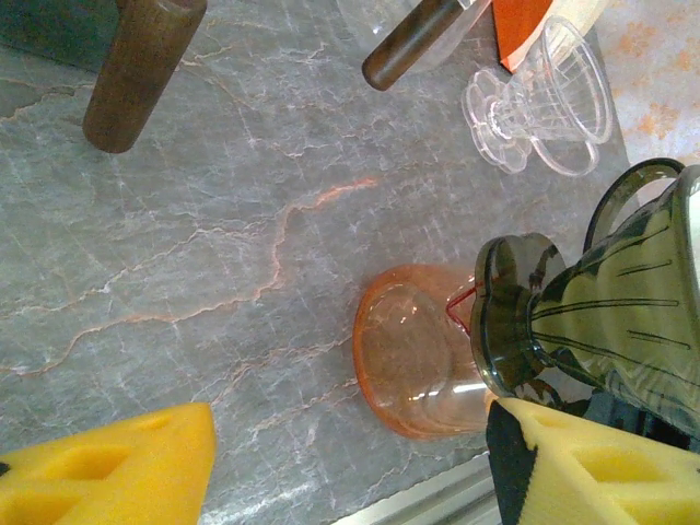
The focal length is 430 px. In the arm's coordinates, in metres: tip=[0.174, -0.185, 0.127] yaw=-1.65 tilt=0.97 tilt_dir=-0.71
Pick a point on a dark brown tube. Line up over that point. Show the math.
Dark brown tube: pixel (429, 21)
Spot straight below the gripper: (173, 406)
Gap right in the image ≈ 0.093 m
Gap up in the image ≈ 0.201 m
Image right, in the arm's axes = (cos(yaw), sin(yaw)) = (cos(-1.65), sin(-1.65)) = (-0.079, -0.997)
Image up, in the arm's axes = (-sin(yaw), cos(yaw)) = (0.997, -0.079)
Move = gap right · image right + gap up · image up = 0.093 · (-0.079, -0.997) + 0.201 · (0.997, -0.079) = (0.193, -0.109) m
Goal = tip + move = (0.174, -0.185) + (0.193, -0.109) = (0.367, -0.294) m
Length of the move = √(0.193² + (-0.109)²) = 0.222 m
Lined up to begin with (within 0.02 m)? 0.222 ≥ 0.02, so no
